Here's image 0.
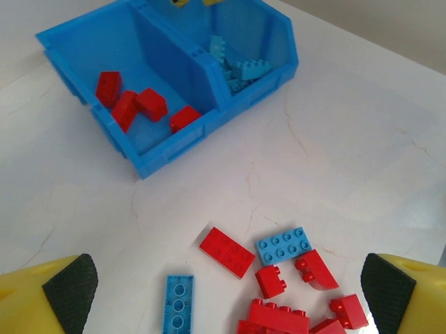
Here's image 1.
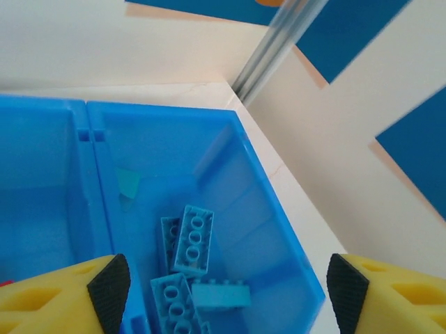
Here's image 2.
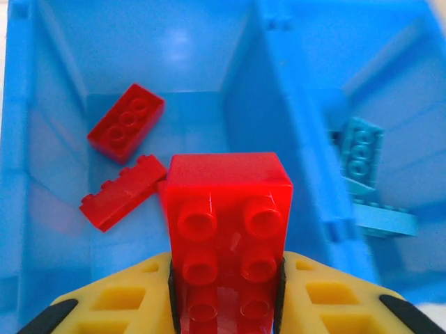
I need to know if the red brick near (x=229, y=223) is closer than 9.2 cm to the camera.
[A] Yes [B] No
A
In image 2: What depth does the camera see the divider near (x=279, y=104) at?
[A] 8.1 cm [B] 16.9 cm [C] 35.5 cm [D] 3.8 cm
B
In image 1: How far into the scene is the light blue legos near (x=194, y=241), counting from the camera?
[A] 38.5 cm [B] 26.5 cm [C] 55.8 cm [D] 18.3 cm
B
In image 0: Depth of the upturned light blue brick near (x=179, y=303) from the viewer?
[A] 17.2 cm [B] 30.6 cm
B
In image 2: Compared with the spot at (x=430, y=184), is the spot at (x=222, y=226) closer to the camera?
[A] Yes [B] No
A
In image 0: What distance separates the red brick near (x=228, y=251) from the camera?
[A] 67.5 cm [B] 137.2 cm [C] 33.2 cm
C
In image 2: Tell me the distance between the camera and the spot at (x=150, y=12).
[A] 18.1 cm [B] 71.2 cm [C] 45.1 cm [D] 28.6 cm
A
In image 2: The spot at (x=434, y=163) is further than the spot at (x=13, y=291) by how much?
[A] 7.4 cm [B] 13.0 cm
B
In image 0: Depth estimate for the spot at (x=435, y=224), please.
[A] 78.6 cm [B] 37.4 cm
B
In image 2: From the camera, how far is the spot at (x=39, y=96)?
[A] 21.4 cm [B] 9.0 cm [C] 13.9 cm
C
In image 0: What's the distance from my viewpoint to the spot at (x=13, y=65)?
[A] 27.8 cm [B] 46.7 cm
B
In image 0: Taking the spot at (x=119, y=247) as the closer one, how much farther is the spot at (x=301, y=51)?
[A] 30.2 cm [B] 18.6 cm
B
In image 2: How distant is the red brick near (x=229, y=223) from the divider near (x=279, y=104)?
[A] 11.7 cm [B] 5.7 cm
A
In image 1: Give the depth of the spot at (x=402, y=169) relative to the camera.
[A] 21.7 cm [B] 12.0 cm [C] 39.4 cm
C
